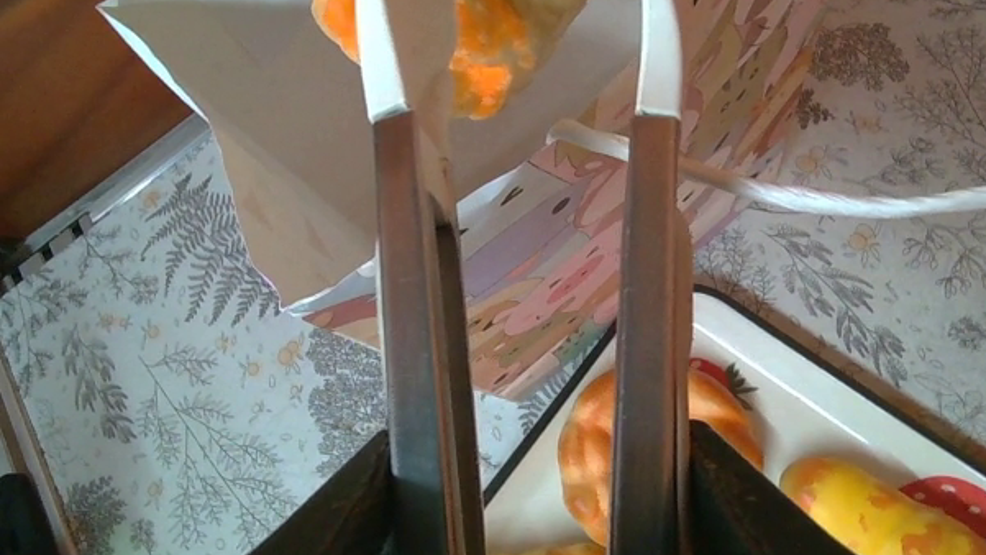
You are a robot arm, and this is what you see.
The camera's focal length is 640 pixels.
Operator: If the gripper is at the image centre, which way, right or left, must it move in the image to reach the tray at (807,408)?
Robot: right
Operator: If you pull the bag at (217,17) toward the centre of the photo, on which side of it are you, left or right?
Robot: right
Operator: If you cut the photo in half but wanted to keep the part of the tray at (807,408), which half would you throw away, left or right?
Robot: left
